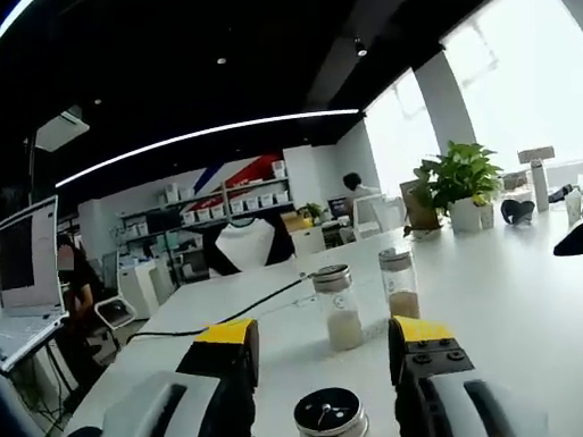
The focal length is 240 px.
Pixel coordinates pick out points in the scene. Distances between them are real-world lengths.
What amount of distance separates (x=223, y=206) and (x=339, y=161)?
2852mm

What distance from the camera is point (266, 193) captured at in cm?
511.7

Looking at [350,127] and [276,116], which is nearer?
[276,116]

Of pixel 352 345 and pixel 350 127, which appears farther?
pixel 350 127

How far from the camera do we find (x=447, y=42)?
70.23 inches

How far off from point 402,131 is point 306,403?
3732 mm

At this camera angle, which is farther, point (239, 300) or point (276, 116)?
point (276, 116)

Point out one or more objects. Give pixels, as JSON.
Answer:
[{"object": "small clear seasoning bottle", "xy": [335, 433]}]

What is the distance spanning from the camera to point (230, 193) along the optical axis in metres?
5.038

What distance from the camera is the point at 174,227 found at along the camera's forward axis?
3453mm

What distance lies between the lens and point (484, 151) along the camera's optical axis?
0.657 meters

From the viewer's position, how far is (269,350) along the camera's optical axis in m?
0.354

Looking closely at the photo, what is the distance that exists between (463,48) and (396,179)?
2.387 metres

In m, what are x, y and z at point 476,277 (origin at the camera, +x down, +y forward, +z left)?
(0.124, 0.367, -0.370)

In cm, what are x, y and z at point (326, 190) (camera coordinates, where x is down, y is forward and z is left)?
(-63.9, 529.8, -78.5)

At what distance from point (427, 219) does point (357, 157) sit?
401.7 cm

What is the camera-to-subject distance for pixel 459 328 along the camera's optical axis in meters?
0.246

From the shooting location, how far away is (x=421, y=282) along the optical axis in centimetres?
45.7
